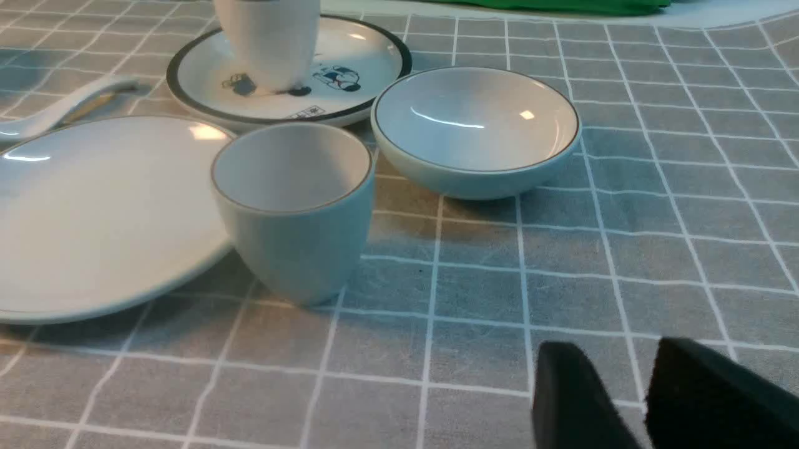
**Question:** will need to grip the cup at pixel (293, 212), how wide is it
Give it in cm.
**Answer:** About 7 cm across.

